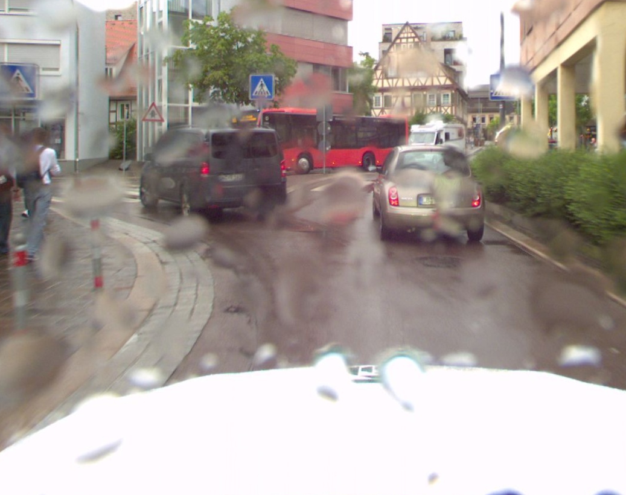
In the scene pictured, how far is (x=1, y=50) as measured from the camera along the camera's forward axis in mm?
10600

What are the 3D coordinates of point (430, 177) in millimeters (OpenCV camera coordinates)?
(1825, -1057, 8778)

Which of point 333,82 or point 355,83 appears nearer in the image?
point 333,82

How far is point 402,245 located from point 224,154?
4.26 meters

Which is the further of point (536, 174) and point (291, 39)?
point (291, 39)

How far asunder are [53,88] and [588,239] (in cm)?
961

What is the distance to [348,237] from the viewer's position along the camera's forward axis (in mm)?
9617

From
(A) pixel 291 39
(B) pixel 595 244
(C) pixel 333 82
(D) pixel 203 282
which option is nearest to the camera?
(D) pixel 203 282

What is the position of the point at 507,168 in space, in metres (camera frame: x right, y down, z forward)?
(3.67, -1.45, 10.59)

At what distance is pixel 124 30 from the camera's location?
43686mm

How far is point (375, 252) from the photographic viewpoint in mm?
8380

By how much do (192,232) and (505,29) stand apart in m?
8.11

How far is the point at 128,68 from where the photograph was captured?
137 feet

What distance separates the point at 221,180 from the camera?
36.9 ft

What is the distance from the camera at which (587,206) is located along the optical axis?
704 centimetres

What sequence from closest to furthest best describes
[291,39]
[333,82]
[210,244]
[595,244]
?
1. [595,244]
2. [210,244]
3. [291,39]
4. [333,82]

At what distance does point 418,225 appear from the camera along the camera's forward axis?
28.8 ft

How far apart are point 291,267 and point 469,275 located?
9.49 feet

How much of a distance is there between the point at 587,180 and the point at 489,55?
6.86 metres

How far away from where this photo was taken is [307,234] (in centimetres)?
995

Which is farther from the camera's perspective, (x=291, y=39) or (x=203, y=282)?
(x=291, y=39)

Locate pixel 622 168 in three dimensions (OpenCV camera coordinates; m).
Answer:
(3.59, -0.88, 6.43)

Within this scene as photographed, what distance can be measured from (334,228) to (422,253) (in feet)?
8.11
